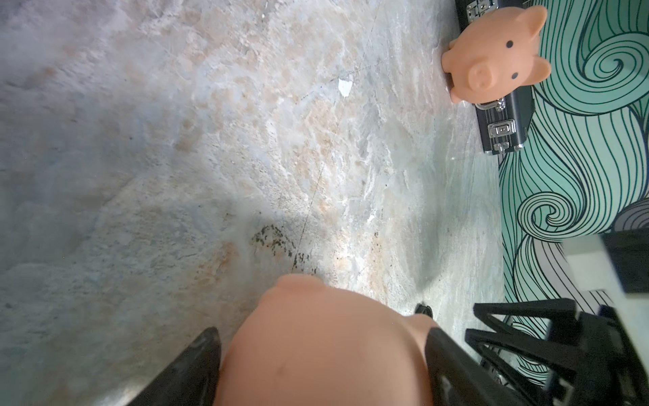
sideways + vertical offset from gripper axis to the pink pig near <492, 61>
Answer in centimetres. The in-plane displacement from the gripper axis to the pink pig near <492, 61> amounts to 22.2 centimetres to the right and 11.3 centimetres up.
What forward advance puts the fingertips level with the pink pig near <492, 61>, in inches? Around 10.9 inches to go.
